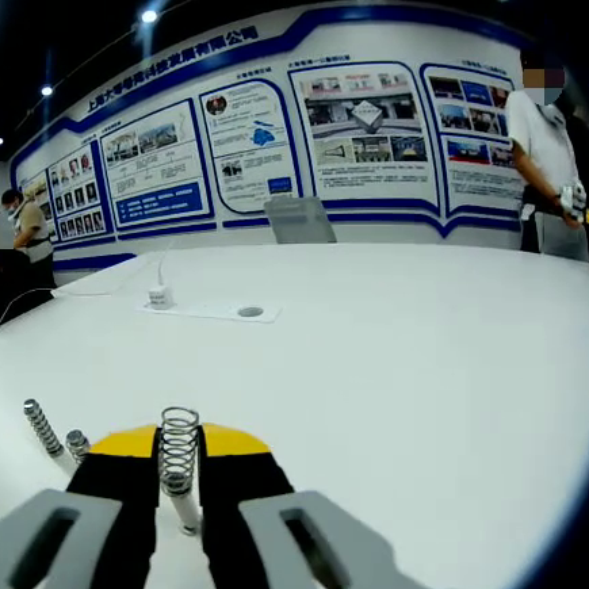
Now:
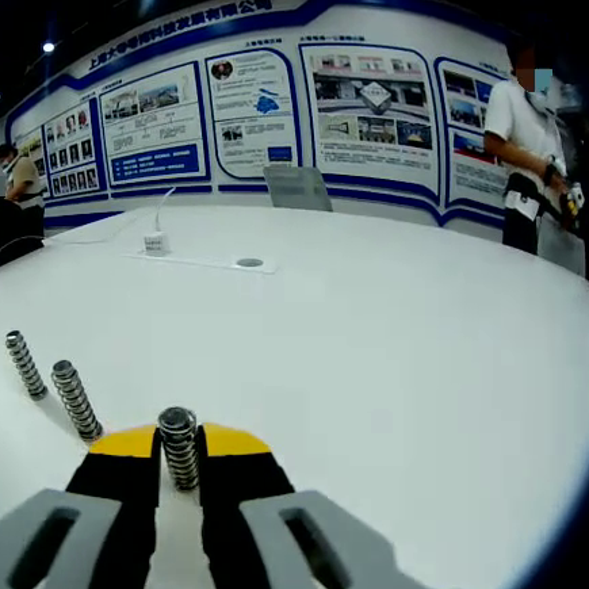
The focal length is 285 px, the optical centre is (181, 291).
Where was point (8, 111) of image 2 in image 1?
[12, 156]
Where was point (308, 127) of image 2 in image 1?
[304, 155]
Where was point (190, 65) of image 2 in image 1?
[185, 103]
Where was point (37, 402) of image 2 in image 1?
[54, 459]
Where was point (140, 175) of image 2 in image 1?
[145, 216]
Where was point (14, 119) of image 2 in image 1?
[18, 164]
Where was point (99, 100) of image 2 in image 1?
[100, 143]
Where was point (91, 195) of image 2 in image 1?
[98, 238]
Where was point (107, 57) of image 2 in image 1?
[104, 99]
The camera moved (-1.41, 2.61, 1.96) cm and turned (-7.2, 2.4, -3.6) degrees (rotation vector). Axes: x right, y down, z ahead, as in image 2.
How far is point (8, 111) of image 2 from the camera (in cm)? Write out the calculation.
Same point in image 1: (12, 156)
Lens distortion: too large to triangulate
Estimated depth ≈ 331.9 cm
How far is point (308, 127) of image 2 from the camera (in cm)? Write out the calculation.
Same point in image 1: (304, 155)
Lens distortion: too large to triangulate
Estimated depth ≈ 162.0 cm
